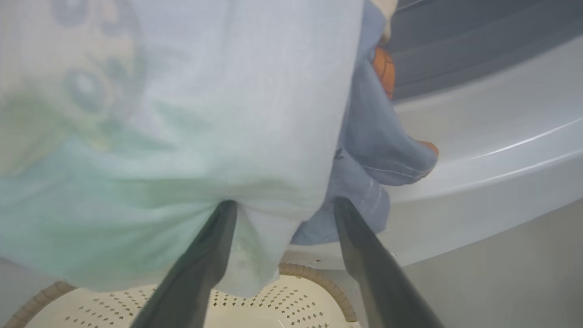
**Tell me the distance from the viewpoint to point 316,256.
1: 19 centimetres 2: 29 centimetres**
2

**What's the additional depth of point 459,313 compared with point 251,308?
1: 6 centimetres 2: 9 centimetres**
2

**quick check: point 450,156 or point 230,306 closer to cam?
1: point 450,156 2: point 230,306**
1

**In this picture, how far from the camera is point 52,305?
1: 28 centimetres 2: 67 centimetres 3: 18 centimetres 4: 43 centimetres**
3

